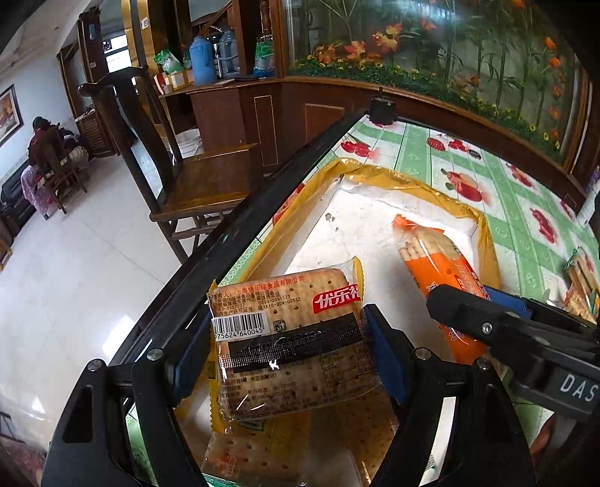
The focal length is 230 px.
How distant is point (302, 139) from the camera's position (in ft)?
4.246

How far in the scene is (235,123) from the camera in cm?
121.5

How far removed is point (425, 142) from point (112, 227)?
1969 mm

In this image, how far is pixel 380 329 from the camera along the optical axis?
0.087m

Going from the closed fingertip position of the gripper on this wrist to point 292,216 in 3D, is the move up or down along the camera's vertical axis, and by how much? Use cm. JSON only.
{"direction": "up", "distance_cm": 5.8}

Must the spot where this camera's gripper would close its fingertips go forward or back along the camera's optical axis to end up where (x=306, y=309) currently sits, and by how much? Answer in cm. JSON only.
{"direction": "back", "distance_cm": 2.6}

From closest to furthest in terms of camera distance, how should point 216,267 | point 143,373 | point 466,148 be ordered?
1. point 143,373
2. point 216,267
3. point 466,148

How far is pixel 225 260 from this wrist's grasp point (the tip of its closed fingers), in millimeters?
90

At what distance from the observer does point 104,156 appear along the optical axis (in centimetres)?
262.0

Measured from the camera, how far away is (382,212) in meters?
0.235

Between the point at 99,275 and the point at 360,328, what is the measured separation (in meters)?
1.650

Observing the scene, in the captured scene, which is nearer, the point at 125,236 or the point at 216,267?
the point at 216,267

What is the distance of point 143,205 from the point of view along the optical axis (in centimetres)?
155.7

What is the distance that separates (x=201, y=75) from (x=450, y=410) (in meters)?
1.691

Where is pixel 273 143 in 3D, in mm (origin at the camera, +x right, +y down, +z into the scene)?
(-95, -644, 1350)

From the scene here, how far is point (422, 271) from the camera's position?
0.120m

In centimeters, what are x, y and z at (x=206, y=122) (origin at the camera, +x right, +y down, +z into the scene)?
(-53.4, -80.3, 128.2)

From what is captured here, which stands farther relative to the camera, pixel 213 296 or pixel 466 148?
pixel 466 148

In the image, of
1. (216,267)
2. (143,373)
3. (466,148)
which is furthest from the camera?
(466,148)

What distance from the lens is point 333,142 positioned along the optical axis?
339 millimetres

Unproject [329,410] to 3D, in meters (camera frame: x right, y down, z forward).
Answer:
(0.022, 0.089, 0.101)

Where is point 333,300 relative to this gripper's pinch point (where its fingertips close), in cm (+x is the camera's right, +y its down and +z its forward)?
(2.1, -0.9, -2.3)

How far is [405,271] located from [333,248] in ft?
0.233

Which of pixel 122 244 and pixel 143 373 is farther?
pixel 122 244

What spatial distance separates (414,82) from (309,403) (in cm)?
130.0

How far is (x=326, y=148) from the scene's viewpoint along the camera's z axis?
0.326 meters

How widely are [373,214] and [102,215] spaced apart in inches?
87.13
